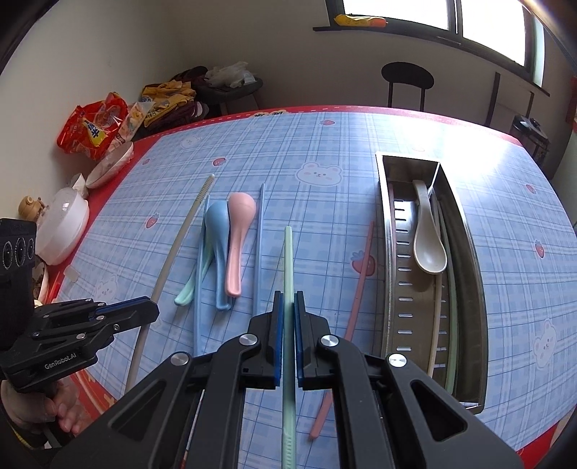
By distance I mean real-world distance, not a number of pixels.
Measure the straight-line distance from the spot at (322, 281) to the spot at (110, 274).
I'd say 0.325 meters.

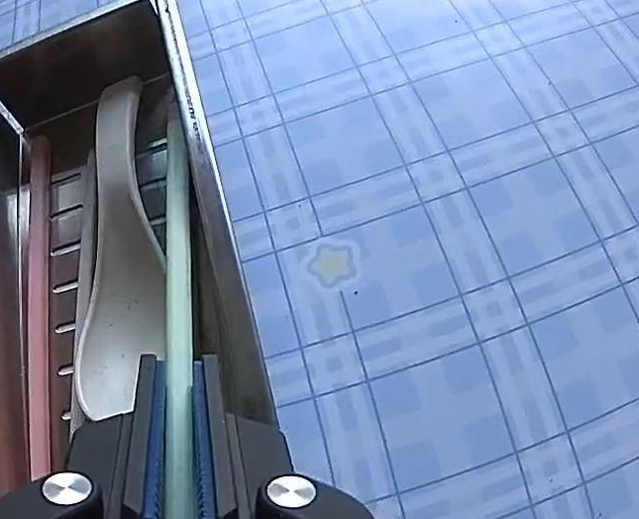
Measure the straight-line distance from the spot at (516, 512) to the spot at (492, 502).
I'd say 0.008 meters.

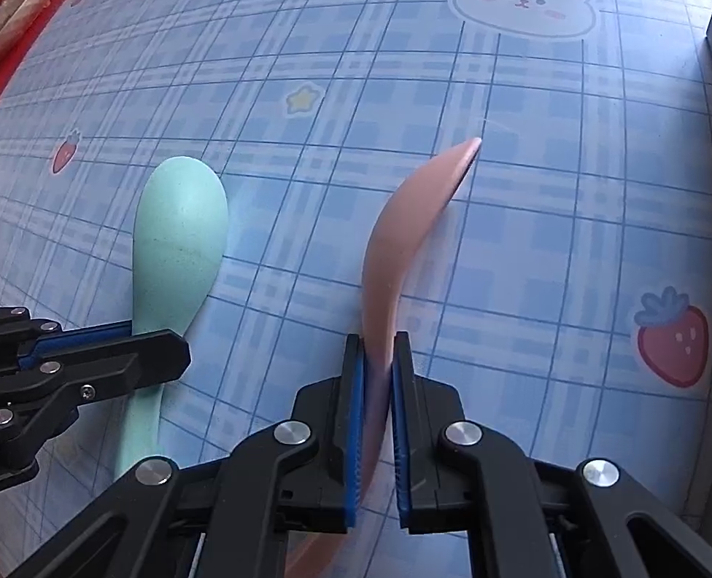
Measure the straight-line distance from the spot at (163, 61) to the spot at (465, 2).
I'd say 0.176 meters.

